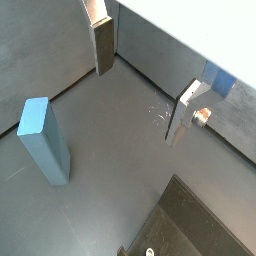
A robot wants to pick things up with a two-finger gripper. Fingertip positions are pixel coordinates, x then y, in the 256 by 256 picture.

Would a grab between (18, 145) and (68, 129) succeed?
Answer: Yes

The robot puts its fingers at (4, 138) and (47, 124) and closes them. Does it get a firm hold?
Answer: No

